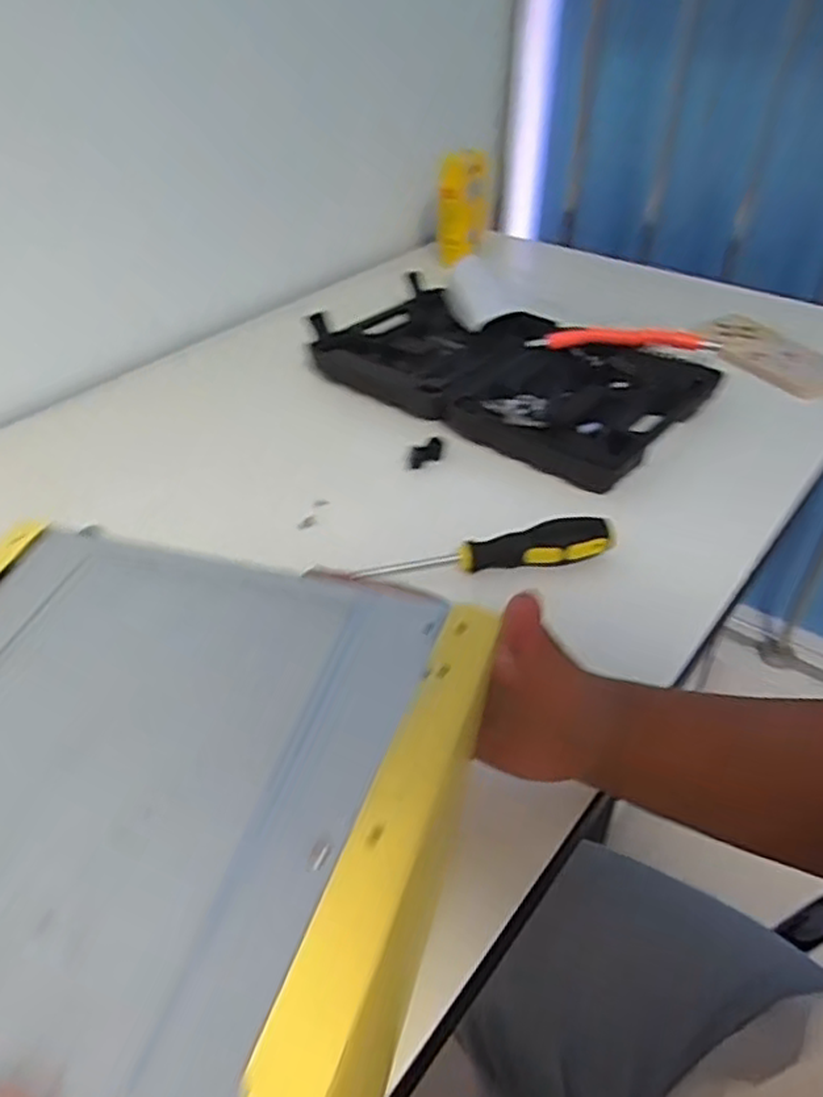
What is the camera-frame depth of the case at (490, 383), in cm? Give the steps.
Edge pixels: (307, 319), (665, 432)
Real size across the view: about 35.8 cm
Size in the image = sqrt((665 - 307)^2 + (432 - 319)^2) = 375 px
Focal length: about 750 px
Depth = focal length * real size / size in the image = 750 * 35.8 / 375 = 71.6 cm
